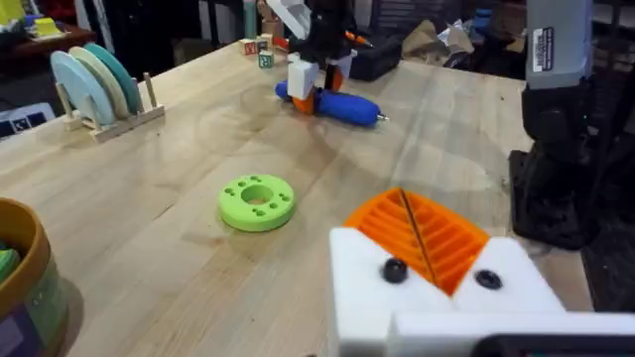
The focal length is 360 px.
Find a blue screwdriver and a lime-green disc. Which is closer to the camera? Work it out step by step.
Blue screwdriver: pixel (349, 108), depth: about 60.1 cm
Lime-green disc: pixel (256, 199), depth: about 43.6 cm
Compare the depths: 43.6 < 60.1
Closer: lime-green disc
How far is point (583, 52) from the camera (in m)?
0.358
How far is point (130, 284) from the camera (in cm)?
33.6
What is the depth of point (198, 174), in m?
0.485
